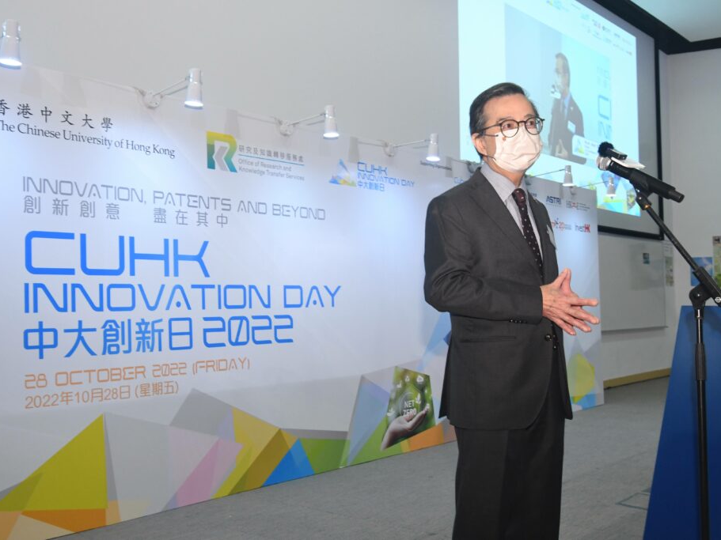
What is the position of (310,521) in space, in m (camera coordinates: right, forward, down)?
(-0.23, 3.25, 1.17)

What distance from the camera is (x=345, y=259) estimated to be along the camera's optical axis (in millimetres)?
4405

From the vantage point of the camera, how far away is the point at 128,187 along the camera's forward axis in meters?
3.38

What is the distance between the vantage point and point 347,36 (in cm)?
539

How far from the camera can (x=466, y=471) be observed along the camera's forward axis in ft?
5.29

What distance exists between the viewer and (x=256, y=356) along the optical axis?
12.6 feet

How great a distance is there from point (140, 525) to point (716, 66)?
33.0ft

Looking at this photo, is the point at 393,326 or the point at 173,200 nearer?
the point at 173,200

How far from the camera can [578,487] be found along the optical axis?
150 inches

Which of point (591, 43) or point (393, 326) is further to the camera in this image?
point (591, 43)

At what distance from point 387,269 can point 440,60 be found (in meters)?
2.41

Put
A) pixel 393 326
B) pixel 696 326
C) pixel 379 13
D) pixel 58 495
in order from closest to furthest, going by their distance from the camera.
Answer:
1. pixel 696 326
2. pixel 58 495
3. pixel 393 326
4. pixel 379 13

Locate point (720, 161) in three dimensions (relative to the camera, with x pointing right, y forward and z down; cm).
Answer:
(507, 994, -153)

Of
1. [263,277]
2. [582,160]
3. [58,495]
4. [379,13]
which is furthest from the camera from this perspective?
[582,160]

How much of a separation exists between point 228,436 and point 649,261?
7.39m

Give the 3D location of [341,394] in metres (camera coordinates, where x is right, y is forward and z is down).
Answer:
(-0.12, 4.29, 0.77)

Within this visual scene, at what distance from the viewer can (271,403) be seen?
3.90 meters

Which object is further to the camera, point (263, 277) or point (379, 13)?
point (379, 13)

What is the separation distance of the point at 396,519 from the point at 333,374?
45.7 inches

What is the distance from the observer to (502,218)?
5.50 ft

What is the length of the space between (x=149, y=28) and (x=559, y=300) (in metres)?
3.54

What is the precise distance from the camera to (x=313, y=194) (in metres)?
4.25

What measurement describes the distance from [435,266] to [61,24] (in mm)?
3112
